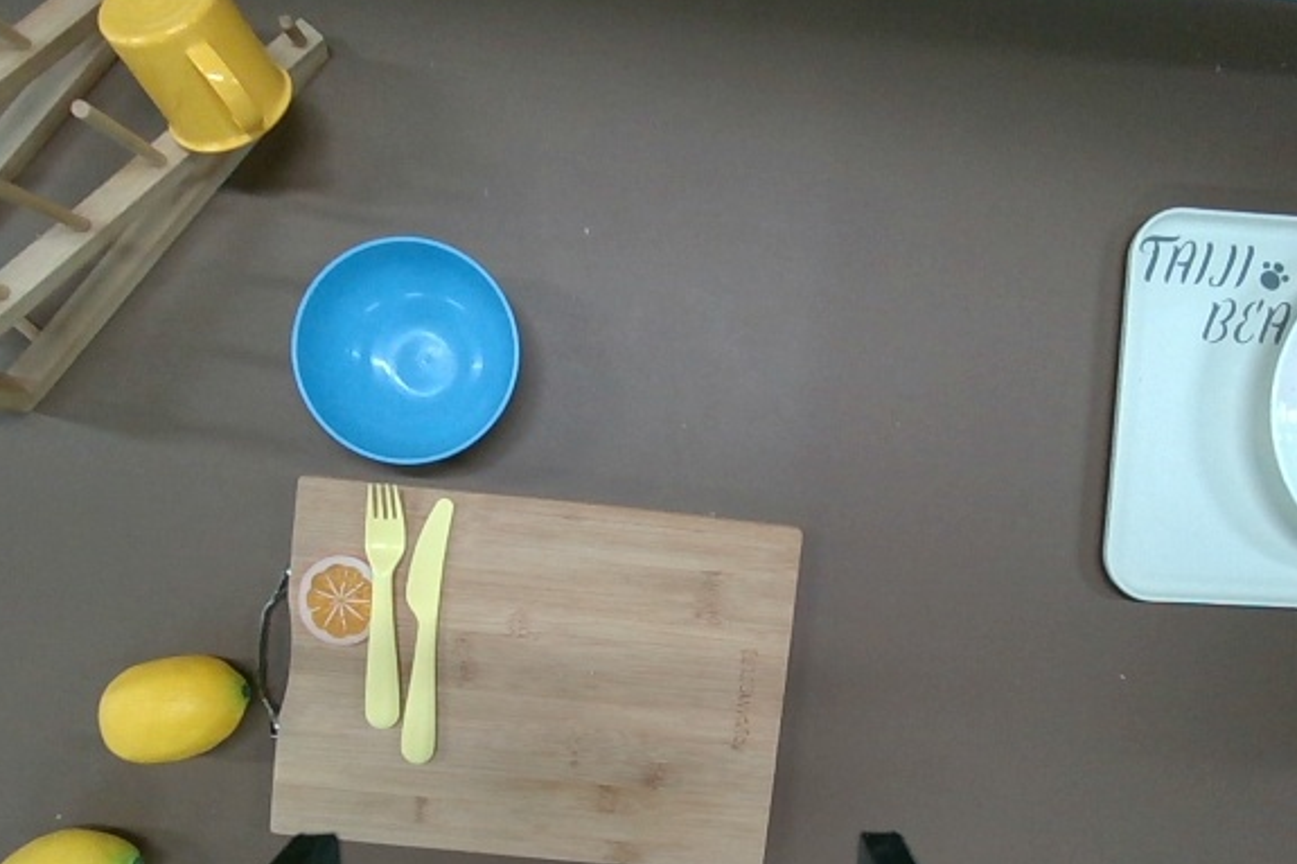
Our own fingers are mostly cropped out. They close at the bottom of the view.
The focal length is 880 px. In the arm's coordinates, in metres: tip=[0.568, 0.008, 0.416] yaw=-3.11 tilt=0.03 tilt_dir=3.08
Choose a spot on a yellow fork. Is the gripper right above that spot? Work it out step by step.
Yellow fork: pixel (382, 510)
Spot straight below the gripper: (622, 560)
Offset right in the image: about -0.153 m
Offset up in the image: about 0.037 m
Image right, in the arm's axes = (cos(yaw), sin(yaw)) = (cos(-3.11), sin(-3.11)) = (-1.000, -0.032)
Image up, in the arm's axes = (-sin(yaw), cos(yaw)) = (0.032, -1.000)
Move = offset right * image right + offset up * image up = -0.153 * (-1.000, -0.032) + 0.037 * (0.032, -1.000) = (0.154, -0.032) m
Goal = tip + move = (0.568, 0.008) + (0.154, -0.032) = (0.722, -0.024) m
Length of the move = sqrt(0.154^2 + (-0.032)^2) = 0.157 m
Lined up (within 0.02 m)? 0.157 >= 0.02, so no
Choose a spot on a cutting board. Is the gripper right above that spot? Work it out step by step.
Cutting board: pixel (616, 637)
Spot straight below the gripper: (622, 560)
Offset right in the image: about -0.005 m
Offset up in the image: about -0.051 m
Image right, in the arm's axes = (cos(yaw), sin(yaw)) = (cos(-3.11), sin(-3.11)) = (-1.000, -0.032)
Image up, in the arm's axes = (-sin(yaw), cos(yaw)) = (0.032, -1.000)
Move = offset right * image right + offset up * image up = -0.005 * (-1.000, -0.032) + (-0.051) * (0.032, -1.000) = (0.003, 0.051) m
Goal = tip + move = (0.568, 0.008) + (0.003, 0.051) = (0.571, 0.059) m
Length of the move = sqrt(0.003^2 + 0.051^2) = 0.051 m
Lined up (within 0.02 m)? 0.051 >= 0.02, so no
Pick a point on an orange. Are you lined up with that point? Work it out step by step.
Orange: pixel (337, 585)
Spot straight below the gripper: (622, 560)
Offset right in the image: about -0.184 m
Offset up in the image: about -0.011 m
Image right, in the arm's axes = (cos(yaw), sin(yaw)) = (cos(-3.11), sin(-3.11)) = (-1.000, -0.032)
Image up, in the arm's axes = (-sin(yaw), cos(yaw)) = (0.032, -1.000)
Move = offset right * image right + offset up * image up = -0.184 * (-1.000, -0.032) + (-0.011) * (0.032, -1.000) = (0.184, 0.017) m
Goal = tip + move = (0.568, 0.008) + (0.184, 0.017) = (0.752, 0.025) m
Length of the move = sqrt(0.184^2 + 0.017^2) = 0.185 m
Lined up (within 0.02 m)? 0.185 >= 0.02, so no
